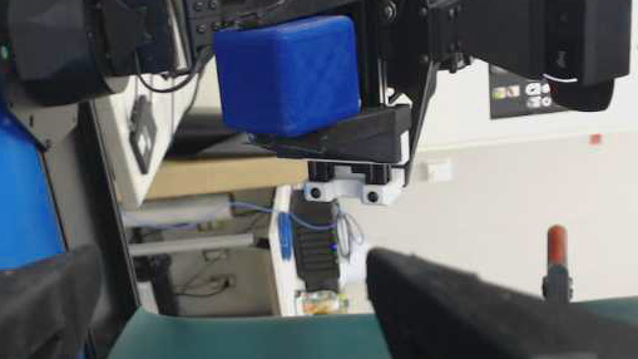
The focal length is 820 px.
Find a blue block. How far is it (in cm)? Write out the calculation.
Location: (288, 80)
Edges: (221, 87), (356, 70)
Size in pixels = sqrt((356 - 221)^2 + (87 - 70)^2) = 136 px
True size ≈ 5.2 cm
Depth = focal length * true size / size in pixels = 820 * 5.2 / 136 = 31.4 cm
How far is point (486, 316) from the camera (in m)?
0.11
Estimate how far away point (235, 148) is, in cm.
222.2
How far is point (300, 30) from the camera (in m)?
0.29
